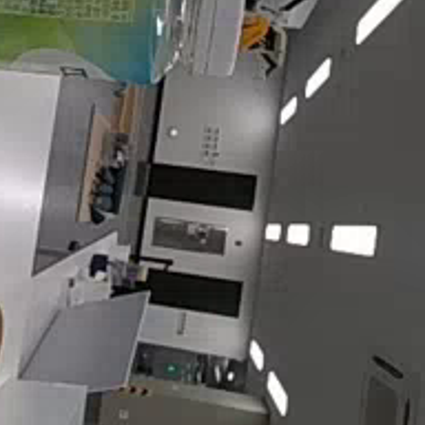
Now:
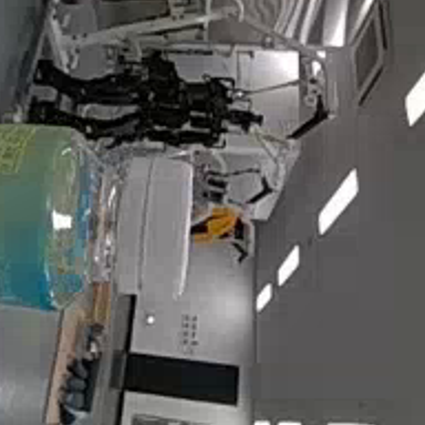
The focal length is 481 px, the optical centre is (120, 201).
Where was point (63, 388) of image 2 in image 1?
[93, 192]
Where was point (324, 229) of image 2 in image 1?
[361, 38]
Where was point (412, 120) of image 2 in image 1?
out of view
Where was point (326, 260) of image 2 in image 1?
[357, 72]
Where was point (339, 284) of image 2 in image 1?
[367, 97]
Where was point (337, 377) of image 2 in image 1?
[349, 185]
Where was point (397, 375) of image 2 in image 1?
[407, 183]
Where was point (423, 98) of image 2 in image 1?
out of view
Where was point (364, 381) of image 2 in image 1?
[374, 189]
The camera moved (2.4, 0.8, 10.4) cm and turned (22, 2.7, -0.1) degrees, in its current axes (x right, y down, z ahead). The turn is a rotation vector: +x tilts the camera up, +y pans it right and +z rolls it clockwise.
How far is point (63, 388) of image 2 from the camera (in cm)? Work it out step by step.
Same point in image 1: (93, 192)
Lens distortion: small
Without the rotation = (93, 192) rotated by (-22, -2.7, 0.1) degrees = (67, 385)
Disparity in x = 67 - 63 = 4 px, too small to triangulate
Estimated depth ≈ 455.7 cm
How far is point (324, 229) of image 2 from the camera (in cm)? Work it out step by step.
Same point in image 1: (361, 38)
Lens distortion: small
Without the rotation = (361, 38) rotated by (-22, -2.7, 0.1) degrees = (322, 230)
Disparity in x = 322 - 324 = -2 px, too small to triangulate
Estimated depth ≈ 618.0 cm
